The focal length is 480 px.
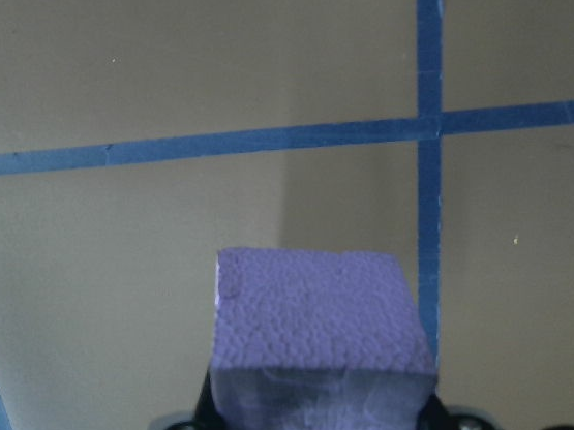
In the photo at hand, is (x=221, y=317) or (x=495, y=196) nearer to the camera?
(x=221, y=317)

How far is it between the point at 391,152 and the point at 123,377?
18.4 cm

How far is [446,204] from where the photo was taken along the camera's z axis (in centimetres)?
21.6

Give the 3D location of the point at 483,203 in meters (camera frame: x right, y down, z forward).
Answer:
(0.087, -0.005, 0.215)

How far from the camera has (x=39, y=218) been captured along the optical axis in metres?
0.229

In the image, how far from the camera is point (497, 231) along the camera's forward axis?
21.9cm

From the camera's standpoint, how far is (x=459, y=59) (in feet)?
0.638

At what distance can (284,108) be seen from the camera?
0.204 m

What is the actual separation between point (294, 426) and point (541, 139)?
0.158 m

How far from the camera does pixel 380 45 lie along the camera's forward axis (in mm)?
194

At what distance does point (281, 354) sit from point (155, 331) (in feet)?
0.479

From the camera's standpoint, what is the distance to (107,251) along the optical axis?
9.18 inches

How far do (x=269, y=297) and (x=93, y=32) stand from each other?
5.44 inches

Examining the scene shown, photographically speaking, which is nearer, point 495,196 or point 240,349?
point 240,349

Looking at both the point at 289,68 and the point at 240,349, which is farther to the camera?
the point at 289,68

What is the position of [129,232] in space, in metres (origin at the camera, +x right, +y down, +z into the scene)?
(-0.076, 0.008, 0.229)

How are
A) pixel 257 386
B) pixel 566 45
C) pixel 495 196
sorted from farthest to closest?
1. pixel 495 196
2. pixel 566 45
3. pixel 257 386

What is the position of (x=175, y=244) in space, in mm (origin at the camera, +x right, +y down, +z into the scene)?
(-54, 14, 230)

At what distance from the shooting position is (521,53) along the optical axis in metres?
0.192

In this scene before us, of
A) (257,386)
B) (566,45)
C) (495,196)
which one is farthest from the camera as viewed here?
(495,196)

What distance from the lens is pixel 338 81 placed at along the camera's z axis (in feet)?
0.654

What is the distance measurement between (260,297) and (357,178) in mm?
92

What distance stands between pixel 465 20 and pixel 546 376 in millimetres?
179
